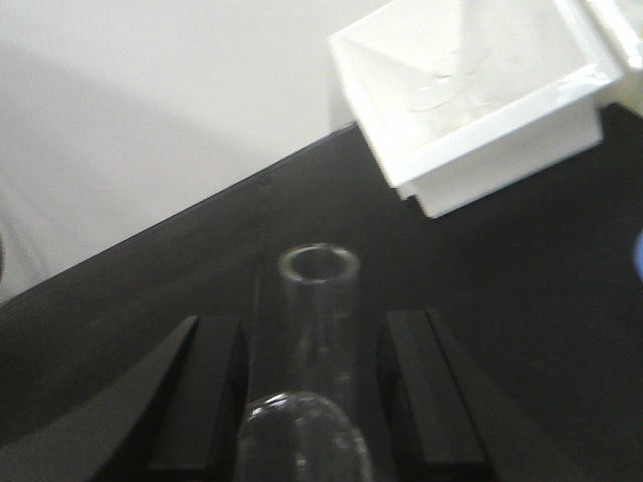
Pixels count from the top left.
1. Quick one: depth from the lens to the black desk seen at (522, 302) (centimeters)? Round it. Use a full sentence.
The black desk seen at (522, 302) has a depth from the camera of 29 centimeters.
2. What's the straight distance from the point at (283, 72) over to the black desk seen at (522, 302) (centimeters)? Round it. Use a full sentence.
The distance separating the point at (283, 72) and the black desk seen at (522, 302) is roughly 40 centimeters.
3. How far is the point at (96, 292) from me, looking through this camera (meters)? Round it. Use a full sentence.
The point at (96, 292) has a depth from the camera of 0.61 meters.
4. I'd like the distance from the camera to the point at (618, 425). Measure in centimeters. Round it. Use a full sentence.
In camera coordinates, the point at (618, 425) has a depth of 21 centimeters.
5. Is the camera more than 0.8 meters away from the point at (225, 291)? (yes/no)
No
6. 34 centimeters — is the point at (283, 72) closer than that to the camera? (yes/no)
No
